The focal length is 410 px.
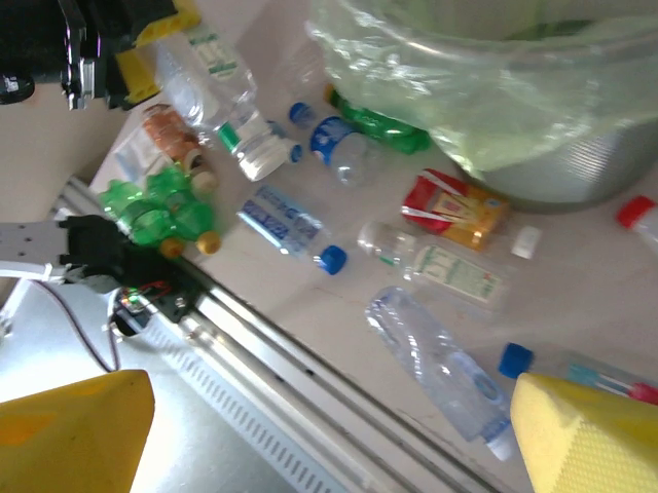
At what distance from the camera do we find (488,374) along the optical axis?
1.291ft

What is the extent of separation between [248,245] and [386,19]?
39.9 cm

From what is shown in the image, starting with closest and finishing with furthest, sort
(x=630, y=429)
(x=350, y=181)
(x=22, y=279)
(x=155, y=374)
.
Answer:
(x=630, y=429) < (x=350, y=181) < (x=155, y=374) < (x=22, y=279)

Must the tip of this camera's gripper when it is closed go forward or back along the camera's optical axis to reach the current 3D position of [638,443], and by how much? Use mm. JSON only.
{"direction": "back", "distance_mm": 30}

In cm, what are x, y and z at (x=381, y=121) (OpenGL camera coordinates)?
(6.1, 13.9, -45.0)

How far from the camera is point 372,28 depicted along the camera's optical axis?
198 millimetres

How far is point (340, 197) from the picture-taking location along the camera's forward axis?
1.673 ft

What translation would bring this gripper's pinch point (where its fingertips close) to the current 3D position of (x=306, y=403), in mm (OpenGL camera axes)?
(-25, -149, -376)

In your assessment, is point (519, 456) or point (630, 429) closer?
point (630, 429)

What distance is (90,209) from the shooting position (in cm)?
71.7

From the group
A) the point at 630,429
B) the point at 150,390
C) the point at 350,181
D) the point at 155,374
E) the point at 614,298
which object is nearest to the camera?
the point at 630,429

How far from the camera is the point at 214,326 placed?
21.69 inches

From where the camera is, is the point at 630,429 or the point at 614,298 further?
the point at 614,298

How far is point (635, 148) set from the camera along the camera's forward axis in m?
0.266

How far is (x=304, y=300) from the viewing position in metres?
0.499

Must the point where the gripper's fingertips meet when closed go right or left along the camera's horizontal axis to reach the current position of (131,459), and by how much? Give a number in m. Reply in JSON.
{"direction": "left", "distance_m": 0.043}

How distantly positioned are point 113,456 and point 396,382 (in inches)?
15.15

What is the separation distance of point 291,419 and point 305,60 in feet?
1.609

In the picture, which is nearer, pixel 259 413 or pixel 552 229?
pixel 552 229

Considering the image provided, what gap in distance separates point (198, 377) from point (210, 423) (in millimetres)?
61

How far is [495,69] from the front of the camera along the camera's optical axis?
0.169 m

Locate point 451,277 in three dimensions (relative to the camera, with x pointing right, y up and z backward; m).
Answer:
(0.116, -0.029, -0.376)

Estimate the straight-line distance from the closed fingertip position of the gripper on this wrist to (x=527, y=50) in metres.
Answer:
0.156

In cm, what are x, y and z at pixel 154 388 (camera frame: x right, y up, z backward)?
(-24.5, -20.2, -57.1)

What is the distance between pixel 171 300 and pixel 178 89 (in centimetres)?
34.3

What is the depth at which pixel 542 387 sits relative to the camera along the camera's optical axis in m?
0.082

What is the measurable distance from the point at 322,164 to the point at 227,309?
23.3 cm
